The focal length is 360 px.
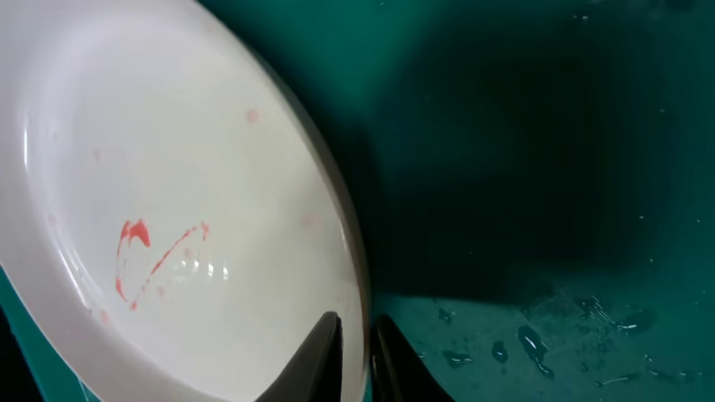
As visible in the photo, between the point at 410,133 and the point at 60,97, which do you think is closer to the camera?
the point at 410,133

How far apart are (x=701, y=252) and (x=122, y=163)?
0.541 ft

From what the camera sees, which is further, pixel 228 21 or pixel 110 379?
pixel 110 379

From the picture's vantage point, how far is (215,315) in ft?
0.432

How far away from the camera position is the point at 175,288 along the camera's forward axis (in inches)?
5.39

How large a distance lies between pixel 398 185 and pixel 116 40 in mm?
99

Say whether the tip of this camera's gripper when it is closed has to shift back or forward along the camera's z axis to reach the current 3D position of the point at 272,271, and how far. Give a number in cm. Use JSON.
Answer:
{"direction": "forward", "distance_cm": 2.0}

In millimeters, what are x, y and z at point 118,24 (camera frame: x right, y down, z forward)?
(-72, -54, 110)

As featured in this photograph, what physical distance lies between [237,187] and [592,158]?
93mm

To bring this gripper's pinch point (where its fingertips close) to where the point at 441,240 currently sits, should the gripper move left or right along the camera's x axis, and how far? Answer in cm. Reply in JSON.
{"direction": "right", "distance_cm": 2.3}

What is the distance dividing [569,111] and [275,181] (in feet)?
0.244

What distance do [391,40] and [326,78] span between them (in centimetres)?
1.9

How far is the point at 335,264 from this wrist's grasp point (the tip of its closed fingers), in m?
0.019

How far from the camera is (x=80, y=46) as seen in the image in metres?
0.119

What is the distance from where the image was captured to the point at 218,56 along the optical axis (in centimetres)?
9.9

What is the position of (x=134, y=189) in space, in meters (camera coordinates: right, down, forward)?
(-0.079, -0.004, 0.130)

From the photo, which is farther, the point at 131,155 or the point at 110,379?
the point at 110,379

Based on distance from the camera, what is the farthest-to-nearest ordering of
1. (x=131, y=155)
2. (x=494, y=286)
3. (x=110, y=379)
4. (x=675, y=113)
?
1. (x=110, y=379)
2. (x=131, y=155)
3. (x=494, y=286)
4. (x=675, y=113)

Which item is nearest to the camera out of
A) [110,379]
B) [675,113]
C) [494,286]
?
[675,113]

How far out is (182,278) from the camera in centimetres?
13.3

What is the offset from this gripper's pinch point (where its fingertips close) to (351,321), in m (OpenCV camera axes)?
(-0.001, 0.001, 0.011)

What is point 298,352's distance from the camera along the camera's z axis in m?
0.070

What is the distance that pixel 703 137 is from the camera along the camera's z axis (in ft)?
0.223

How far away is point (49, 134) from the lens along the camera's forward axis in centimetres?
14.1

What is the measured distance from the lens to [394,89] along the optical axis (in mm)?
88

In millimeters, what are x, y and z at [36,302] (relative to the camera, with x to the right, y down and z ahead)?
(-147, 47, 165)

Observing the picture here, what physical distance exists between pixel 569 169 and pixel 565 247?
0.019 m
